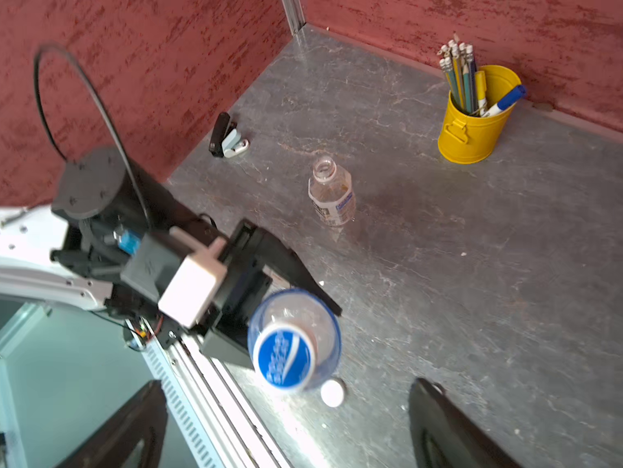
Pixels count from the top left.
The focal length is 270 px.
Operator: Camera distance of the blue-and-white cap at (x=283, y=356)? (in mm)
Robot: 121 mm.
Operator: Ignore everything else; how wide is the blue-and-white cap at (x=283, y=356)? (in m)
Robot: 0.028 m.
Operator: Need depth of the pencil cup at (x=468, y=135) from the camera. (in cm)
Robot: 44.0 cm.
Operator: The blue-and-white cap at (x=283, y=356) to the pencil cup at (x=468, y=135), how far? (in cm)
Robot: 48.1 cm.
